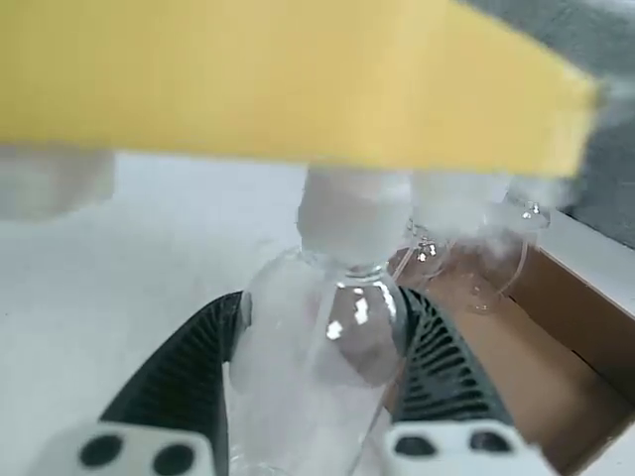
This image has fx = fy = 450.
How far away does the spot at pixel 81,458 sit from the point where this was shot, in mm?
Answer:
Approx. 69 mm
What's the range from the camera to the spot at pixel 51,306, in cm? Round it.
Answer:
Approx. 30 cm
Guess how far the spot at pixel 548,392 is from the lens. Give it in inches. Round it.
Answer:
Approx. 12 in
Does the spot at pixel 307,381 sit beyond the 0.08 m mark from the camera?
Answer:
Yes
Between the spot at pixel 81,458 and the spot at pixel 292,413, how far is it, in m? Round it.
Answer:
Approx. 0.06 m
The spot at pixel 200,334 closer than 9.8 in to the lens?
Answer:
Yes
